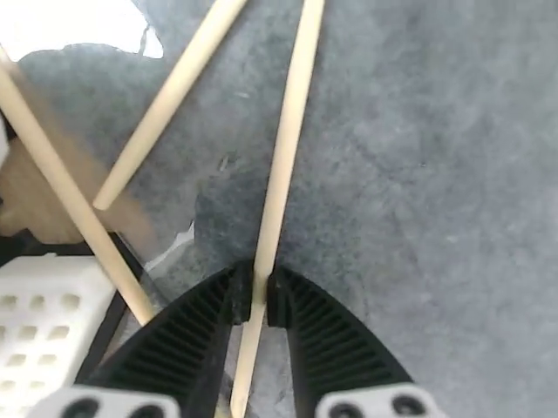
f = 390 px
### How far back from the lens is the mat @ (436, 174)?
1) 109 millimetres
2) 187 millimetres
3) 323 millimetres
1

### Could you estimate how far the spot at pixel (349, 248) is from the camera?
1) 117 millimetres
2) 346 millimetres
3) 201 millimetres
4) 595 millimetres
1

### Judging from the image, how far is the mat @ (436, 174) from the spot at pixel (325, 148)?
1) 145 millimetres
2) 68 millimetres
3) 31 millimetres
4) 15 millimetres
3

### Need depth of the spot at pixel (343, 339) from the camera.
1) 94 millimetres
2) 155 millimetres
1

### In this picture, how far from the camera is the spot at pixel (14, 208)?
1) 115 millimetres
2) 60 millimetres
1

